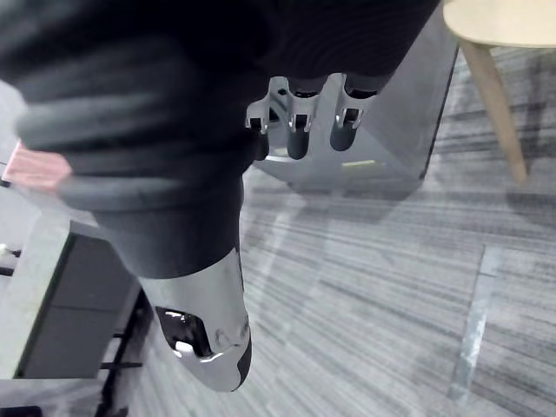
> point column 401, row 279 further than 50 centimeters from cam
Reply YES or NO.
YES.
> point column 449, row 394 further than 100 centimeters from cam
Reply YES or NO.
NO.
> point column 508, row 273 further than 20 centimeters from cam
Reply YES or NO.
YES.
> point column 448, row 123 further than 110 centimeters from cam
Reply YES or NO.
NO.
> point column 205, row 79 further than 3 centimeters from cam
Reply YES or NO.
YES.
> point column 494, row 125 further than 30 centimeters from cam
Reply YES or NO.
YES.
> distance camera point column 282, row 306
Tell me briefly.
92.7 centimeters, roughly.
